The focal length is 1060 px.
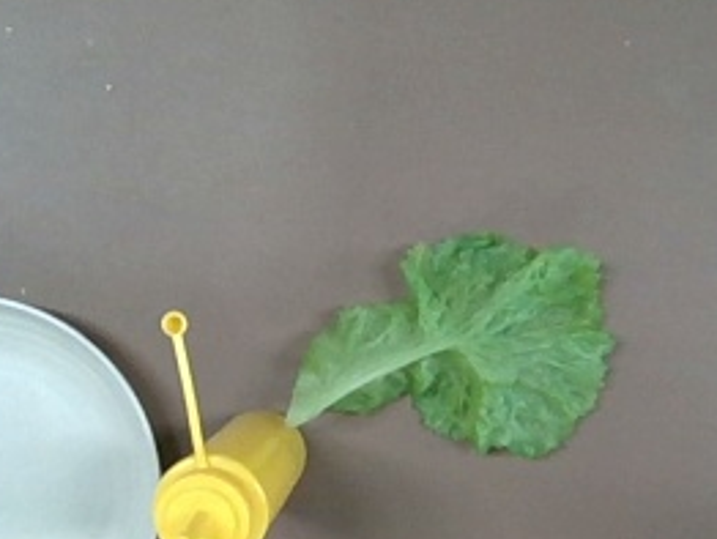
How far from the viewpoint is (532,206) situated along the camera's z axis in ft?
1.823

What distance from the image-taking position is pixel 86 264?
0.569m

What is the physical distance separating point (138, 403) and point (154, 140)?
0.137m

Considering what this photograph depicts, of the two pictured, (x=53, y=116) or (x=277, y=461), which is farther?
(x=53, y=116)

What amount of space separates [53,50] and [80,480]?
0.735 ft

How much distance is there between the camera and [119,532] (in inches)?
21.85

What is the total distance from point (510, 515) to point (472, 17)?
0.260m

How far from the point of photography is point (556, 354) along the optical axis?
54.0cm

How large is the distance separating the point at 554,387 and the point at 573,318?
0.037 m

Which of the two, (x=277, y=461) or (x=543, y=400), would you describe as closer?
(x=277, y=461)

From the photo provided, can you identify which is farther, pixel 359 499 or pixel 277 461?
pixel 359 499

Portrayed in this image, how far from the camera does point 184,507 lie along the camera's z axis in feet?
1.359

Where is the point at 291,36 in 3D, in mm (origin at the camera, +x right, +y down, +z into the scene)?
(-34, -117, 562)

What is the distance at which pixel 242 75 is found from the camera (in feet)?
1.850

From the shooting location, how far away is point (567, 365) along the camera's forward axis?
1.775 feet

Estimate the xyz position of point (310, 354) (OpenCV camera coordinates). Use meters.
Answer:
(-0.024, 0.044, 0.538)

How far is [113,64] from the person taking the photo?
56.8 cm

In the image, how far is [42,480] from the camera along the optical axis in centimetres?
56.3

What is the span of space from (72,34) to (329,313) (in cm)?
19.5

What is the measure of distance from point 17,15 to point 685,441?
1.356 ft

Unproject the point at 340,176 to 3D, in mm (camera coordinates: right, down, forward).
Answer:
(-9, -47, 561)
